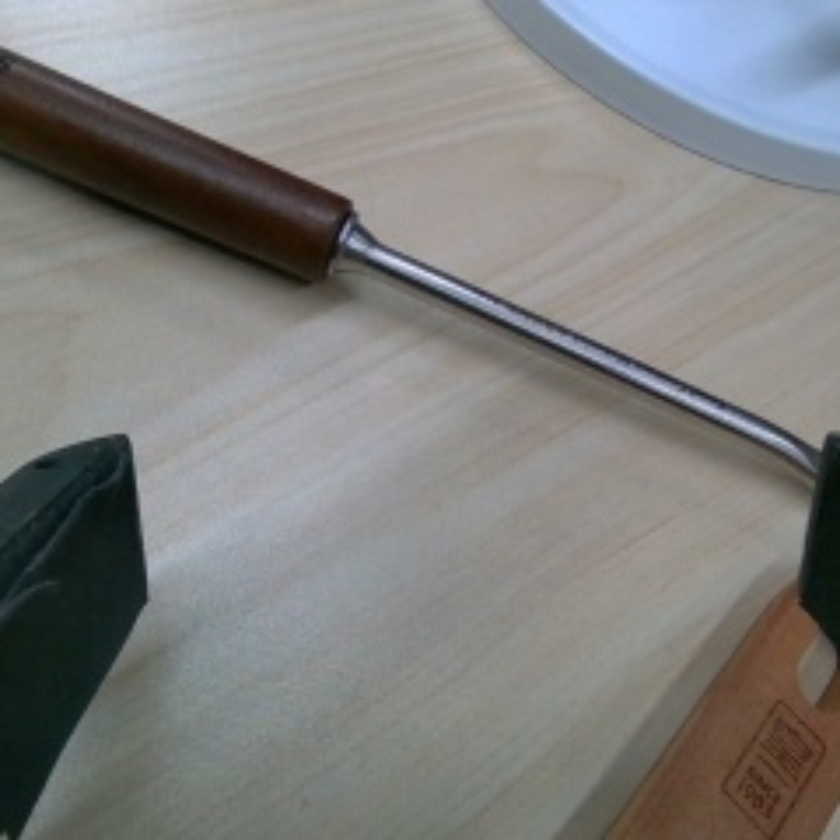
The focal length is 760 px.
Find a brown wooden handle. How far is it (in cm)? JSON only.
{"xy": [36, 124], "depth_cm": 14.2}
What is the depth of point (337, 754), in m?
0.118
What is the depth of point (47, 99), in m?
0.142
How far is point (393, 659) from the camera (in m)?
0.127
